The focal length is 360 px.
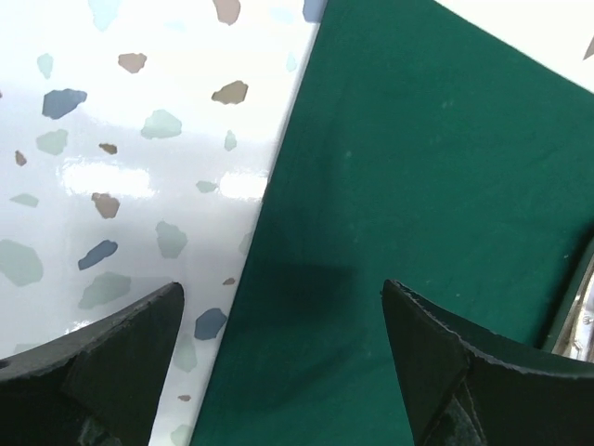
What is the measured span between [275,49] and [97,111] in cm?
7.3

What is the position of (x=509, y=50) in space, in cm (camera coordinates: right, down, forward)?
(10.5, -8.9, 18.2)

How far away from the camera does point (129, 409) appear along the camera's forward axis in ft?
0.327

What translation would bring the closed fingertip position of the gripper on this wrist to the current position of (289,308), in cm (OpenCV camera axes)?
(0.2, 1.3, 1.7)

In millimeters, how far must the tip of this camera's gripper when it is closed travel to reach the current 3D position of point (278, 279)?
14

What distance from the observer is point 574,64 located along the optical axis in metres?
0.196

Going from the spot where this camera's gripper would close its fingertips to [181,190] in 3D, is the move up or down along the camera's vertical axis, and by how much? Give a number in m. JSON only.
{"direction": "up", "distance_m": 0.039}

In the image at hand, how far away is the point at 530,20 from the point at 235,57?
155 millimetres

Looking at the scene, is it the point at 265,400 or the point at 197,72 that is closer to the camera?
the point at 197,72

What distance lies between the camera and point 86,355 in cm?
8.0

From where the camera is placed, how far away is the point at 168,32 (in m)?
0.137

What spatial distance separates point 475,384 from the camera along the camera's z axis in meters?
0.074

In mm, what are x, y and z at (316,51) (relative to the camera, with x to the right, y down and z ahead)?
(6, -74, 153)

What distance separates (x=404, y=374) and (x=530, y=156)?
0.145 meters

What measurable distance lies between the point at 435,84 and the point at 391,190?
0.182ft

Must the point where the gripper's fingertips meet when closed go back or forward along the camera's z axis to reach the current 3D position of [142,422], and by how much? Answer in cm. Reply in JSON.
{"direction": "back", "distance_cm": 4.0}

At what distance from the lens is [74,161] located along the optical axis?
133 millimetres

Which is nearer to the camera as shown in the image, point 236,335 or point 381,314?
point 236,335

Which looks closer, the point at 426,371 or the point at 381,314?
the point at 426,371

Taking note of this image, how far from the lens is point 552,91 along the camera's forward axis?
194 millimetres

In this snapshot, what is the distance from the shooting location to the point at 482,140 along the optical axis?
0.184 metres

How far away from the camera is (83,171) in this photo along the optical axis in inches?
5.29

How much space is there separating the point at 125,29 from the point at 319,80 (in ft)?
0.253

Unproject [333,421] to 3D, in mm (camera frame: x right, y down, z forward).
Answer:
(15, 98, 180)

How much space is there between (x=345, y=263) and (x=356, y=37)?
3.97 inches

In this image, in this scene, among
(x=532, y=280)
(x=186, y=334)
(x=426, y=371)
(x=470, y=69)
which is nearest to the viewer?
(x=426, y=371)

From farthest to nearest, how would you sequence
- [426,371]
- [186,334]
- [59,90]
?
1. [186,334]
2. [59,90]
3. [426,371]
